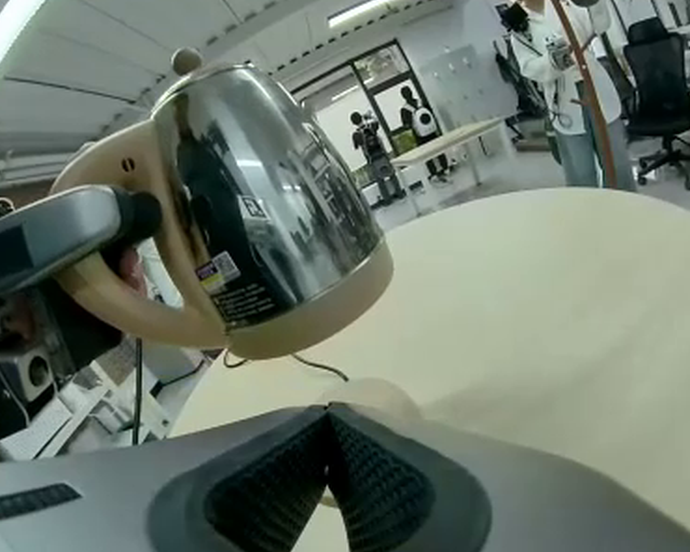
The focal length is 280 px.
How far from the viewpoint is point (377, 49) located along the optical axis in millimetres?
4015

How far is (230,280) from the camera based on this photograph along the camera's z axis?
0.463 ft

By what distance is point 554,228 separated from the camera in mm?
464

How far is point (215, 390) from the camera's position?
54.6 cm

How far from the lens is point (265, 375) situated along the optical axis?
516 mm

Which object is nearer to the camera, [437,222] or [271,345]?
[271,345]

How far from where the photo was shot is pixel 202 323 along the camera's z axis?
153 mm

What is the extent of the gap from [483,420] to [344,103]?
522.1 centimetres

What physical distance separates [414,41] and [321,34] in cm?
160.9

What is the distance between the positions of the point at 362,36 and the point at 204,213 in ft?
18.045

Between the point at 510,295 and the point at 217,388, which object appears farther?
the point at 217,388

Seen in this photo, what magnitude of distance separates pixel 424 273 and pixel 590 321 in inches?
13.24

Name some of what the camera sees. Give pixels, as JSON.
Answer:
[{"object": "kettle", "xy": [267, 213]}]

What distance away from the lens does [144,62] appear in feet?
6.632

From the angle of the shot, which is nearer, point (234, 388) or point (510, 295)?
point (510, 295)

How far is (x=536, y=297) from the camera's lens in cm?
35.4

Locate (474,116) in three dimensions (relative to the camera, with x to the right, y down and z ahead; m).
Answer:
(2.172, -2.621, 4.090)

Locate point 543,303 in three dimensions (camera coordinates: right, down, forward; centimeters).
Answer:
(26.7, 3.8, 33.8)
